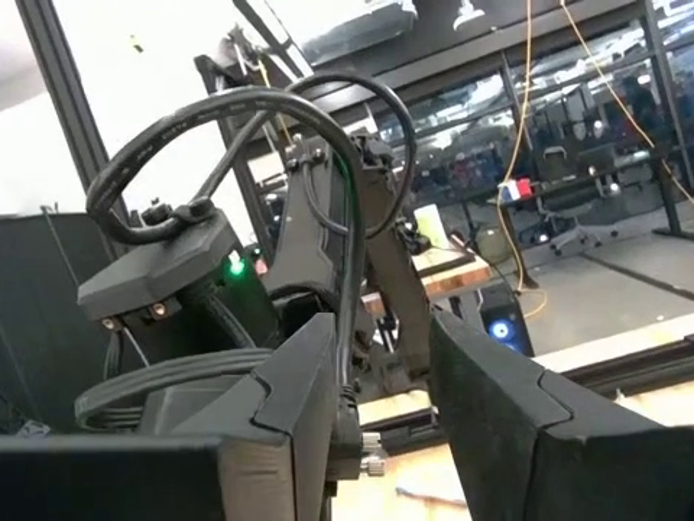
Between the surface at (366,146) and the surface at (607,116), the distance is 4.52 meters.
The surface at (366,146) appears at a camera distance of 0.43 meters.
The z-distance from the camera to the surface at (554,126) is 4.21 meters.
Straight-line distance, the surface at (376,62) to the surface at (317,352): 4.76 meters.
